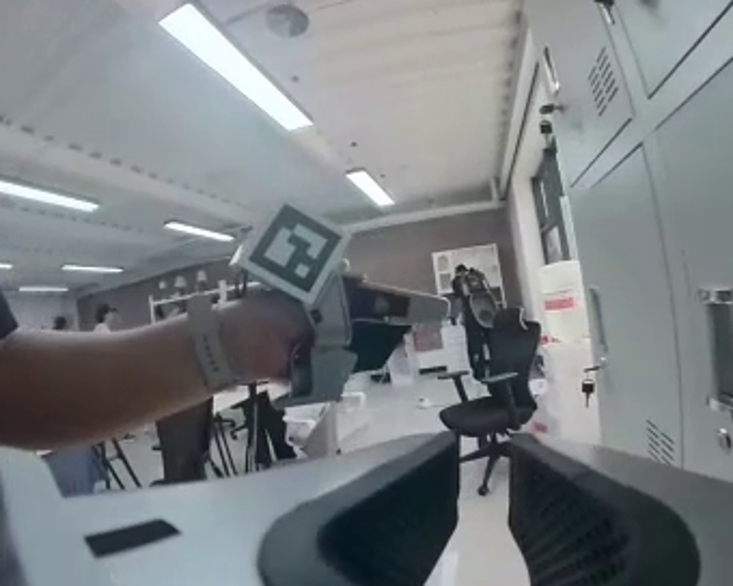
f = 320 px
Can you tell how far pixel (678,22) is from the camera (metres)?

approx. 0.12 meters

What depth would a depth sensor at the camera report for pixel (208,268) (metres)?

approx. 5.83 meters

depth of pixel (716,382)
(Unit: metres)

approx. 0.15 meters

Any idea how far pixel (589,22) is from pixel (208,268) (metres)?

approx. 6.34 meters

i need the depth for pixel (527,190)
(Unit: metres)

approx. 3.65 meters

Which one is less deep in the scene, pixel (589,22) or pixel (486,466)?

pixel (589,22)

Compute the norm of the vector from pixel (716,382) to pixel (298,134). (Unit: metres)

approx. 3.24 meters

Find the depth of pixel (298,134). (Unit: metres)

approx. 2.88 meters

